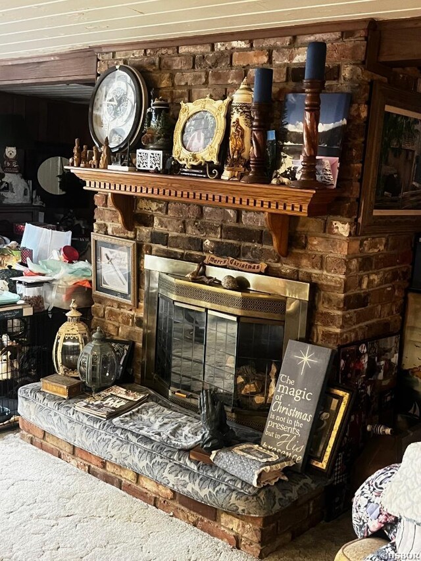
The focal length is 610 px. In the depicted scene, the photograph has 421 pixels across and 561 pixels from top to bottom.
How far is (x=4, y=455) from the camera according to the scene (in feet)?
10.4

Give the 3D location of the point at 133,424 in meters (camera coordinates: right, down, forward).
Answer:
(-0.36, 0.68, 2.89)

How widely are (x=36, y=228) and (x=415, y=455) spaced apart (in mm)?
4472

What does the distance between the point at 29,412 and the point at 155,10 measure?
210 centimetres

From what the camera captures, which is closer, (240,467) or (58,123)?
(240,467)

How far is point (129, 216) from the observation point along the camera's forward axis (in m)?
3.39

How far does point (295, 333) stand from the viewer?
9.01 feet

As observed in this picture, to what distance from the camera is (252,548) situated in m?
2.42

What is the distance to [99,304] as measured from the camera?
12.1ft

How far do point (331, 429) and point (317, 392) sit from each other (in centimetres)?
17

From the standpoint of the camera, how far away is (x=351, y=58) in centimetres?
247

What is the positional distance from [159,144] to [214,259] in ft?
2.09

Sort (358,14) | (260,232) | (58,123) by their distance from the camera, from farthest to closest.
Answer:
(58,123) > (260,232) > (358,14)

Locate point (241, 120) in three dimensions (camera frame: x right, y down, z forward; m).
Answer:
(0.14, -0.71, 2.72)

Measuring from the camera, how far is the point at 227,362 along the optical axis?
298cm

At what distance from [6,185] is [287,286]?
4.46m

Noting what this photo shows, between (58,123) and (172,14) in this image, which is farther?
(58,123)

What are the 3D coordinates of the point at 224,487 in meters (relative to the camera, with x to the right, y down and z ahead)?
(0.06, 0.83, 2.44)

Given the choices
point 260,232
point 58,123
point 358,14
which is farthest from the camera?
point 58,123

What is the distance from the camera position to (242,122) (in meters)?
2.72

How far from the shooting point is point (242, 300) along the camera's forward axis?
2.83m

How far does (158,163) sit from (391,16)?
1259mm
